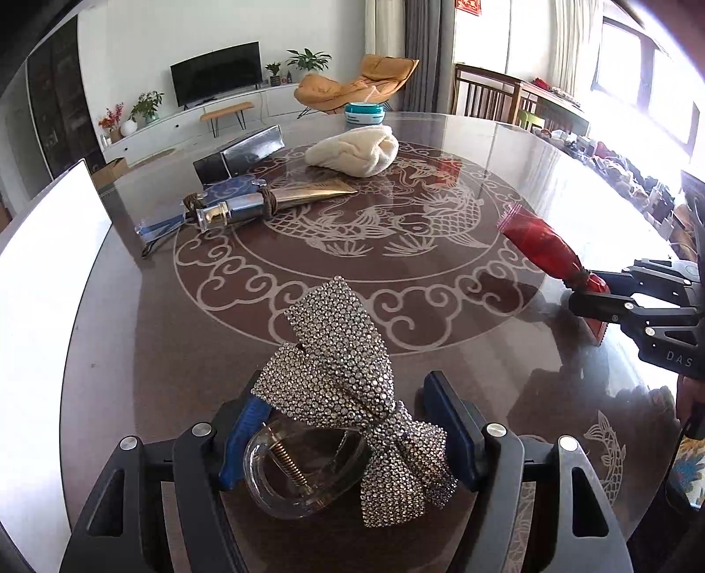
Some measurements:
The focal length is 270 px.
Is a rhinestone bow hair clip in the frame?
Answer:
yes
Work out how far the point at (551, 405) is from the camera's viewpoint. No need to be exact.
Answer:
113 millimeters
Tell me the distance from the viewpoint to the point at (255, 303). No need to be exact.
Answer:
160 millimeters
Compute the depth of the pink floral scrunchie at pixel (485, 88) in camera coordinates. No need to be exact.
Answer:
I can't see the pink floral scrunchie here.
